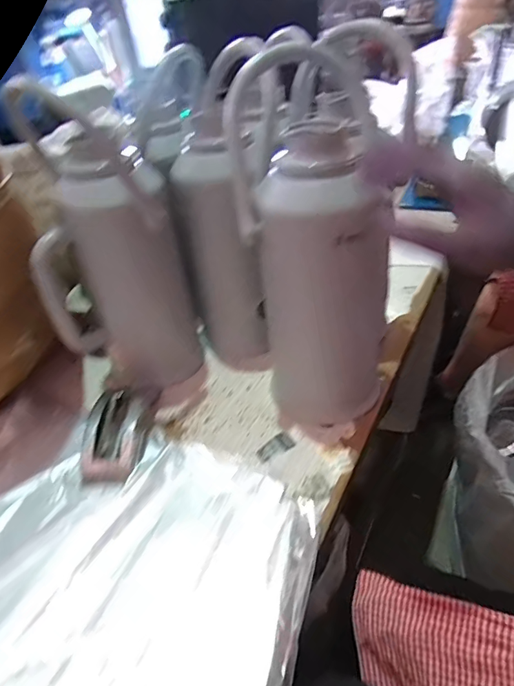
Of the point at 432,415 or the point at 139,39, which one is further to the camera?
the point at 139,39

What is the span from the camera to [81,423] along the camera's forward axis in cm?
69.9

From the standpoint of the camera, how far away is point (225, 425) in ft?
2.252

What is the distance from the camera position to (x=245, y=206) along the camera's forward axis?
0.523 m

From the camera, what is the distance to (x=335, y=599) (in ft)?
2.715

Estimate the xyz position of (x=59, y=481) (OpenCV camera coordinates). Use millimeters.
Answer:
(-272, 190, 615)

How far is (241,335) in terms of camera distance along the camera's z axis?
2.740 ft

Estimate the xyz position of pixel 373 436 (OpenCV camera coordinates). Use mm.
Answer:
(311, 249, 1196)

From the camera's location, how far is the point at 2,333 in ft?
2.070

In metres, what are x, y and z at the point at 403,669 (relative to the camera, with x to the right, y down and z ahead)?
(0.167, 0.373, 0.513)

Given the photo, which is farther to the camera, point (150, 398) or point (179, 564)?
point (150, 398)

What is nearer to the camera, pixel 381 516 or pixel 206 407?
pixel 206 407

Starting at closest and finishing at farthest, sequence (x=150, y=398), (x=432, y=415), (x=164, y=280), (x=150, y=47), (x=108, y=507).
(x=108, y=507)
(x=164, y=280)
(x=150, y=398)
(x=432, y=415)
(x=150, y=47)

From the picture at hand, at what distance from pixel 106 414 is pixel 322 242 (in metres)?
0.398

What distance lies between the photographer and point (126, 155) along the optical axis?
0.632 metres

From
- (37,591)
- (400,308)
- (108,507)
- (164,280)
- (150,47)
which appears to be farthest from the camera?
(150,47)

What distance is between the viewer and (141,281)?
636mm

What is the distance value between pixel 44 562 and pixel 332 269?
49.3 centimetres

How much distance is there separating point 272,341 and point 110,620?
389mm

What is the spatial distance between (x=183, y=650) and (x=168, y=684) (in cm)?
3.0

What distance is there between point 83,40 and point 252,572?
2524mm

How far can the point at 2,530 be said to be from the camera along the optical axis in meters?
0.569

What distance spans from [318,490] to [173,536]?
0.615 feet
